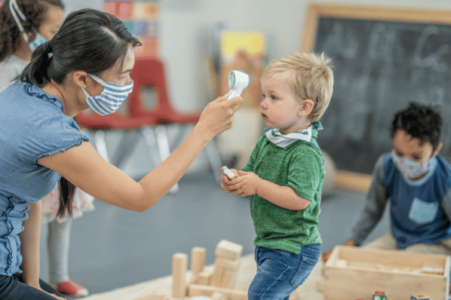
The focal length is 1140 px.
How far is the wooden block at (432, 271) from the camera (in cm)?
310.9
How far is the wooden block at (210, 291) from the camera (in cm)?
324.2
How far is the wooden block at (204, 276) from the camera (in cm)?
328.8
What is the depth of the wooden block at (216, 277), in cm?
329.1
